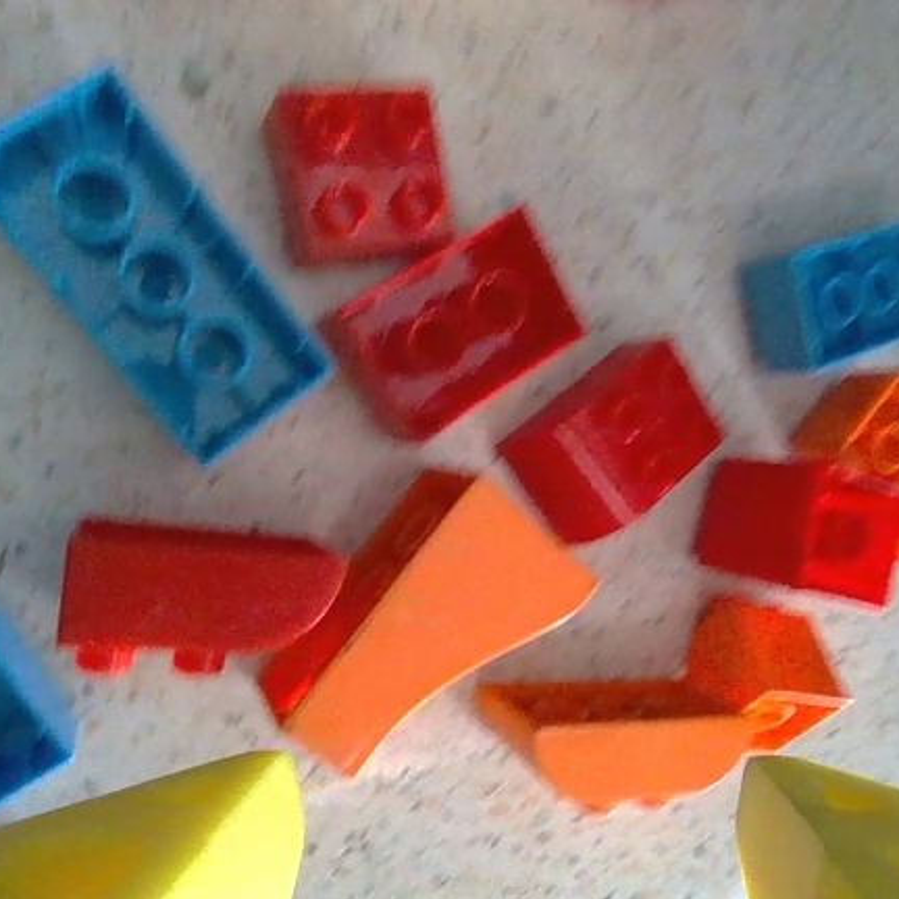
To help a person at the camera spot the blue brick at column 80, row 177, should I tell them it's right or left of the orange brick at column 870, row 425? Left
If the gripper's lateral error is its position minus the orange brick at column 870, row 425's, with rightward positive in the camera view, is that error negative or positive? Negative
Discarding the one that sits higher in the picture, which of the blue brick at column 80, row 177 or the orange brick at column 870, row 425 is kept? The orange brick
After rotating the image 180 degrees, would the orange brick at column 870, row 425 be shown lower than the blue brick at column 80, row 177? No
